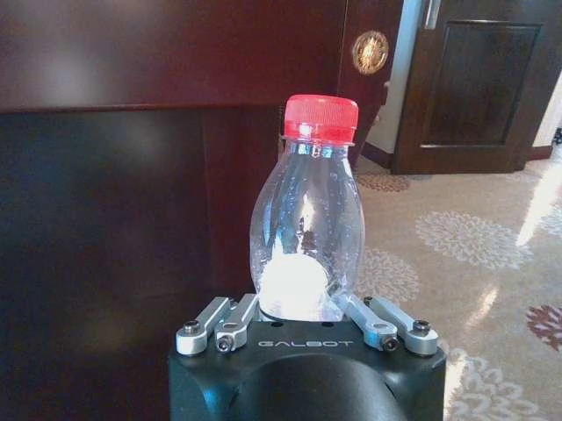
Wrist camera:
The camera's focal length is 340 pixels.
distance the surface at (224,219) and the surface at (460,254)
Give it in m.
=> 0.93m.
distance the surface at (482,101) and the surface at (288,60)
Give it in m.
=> 1.93m.
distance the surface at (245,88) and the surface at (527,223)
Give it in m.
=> 1.64m.
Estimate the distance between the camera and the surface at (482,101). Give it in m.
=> 1.86m.
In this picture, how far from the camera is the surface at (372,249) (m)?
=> 1.32m.
